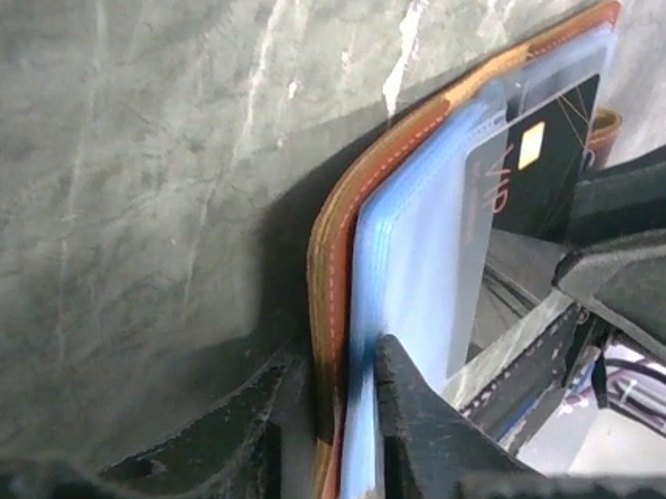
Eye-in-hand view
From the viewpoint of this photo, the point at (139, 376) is 5 inches away.
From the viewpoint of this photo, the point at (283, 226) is 5 inches away.
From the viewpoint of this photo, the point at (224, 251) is 5 inches away.
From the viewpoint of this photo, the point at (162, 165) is 4 inches away.
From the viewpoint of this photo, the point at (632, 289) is 7 inches away.
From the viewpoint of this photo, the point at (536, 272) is 8 inches away.
